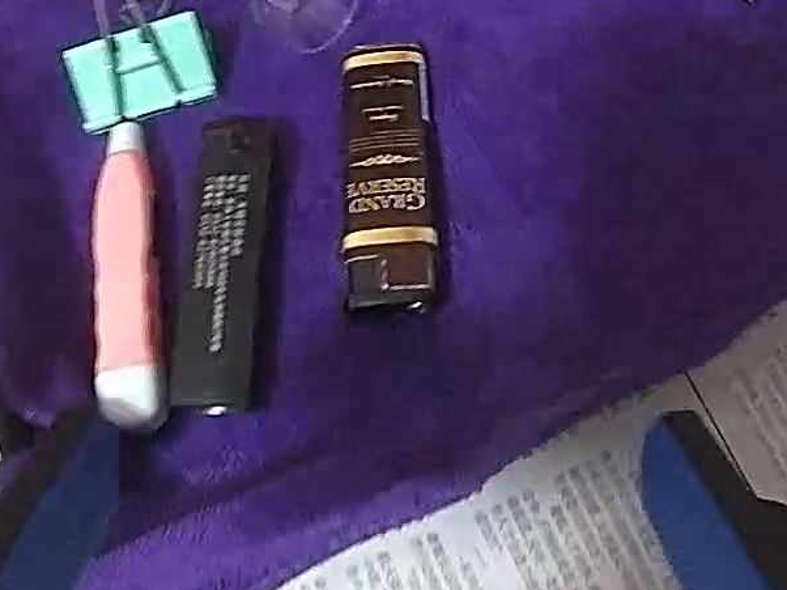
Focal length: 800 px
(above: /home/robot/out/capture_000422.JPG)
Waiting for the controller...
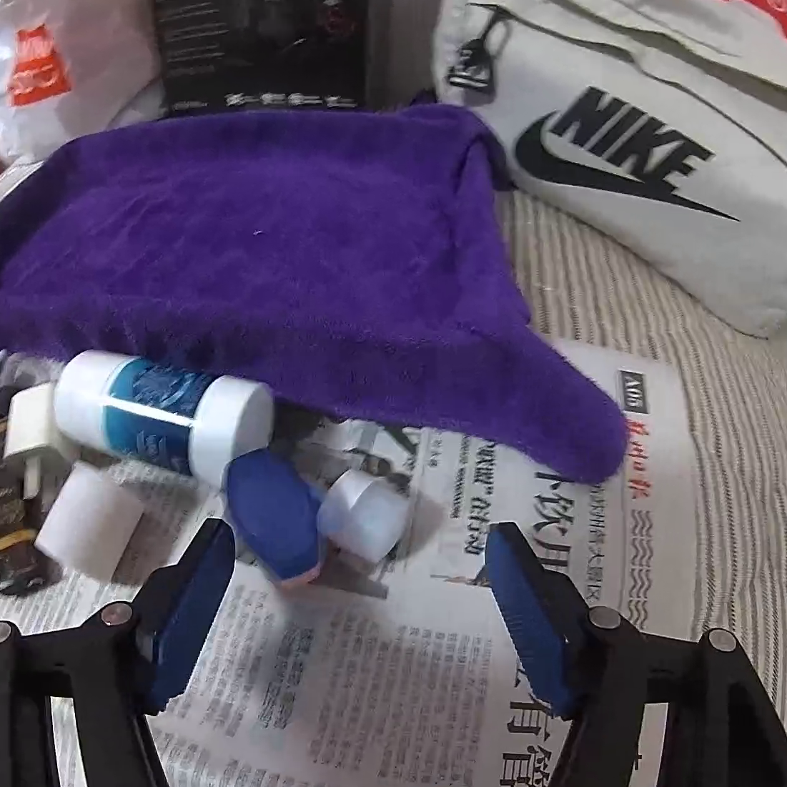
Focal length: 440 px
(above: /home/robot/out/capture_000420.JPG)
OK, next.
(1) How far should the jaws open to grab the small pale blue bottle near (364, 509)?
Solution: approx. 2.6 centimetres
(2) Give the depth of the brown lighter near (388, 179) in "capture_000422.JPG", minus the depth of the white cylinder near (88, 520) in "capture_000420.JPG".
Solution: 8.8 centimetres
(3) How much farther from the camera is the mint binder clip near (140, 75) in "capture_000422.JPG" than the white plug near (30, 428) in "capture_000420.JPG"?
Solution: 10.1 centimetres
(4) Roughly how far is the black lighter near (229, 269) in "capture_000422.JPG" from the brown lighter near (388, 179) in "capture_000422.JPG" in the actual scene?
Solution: approx. 4.5 centimetres
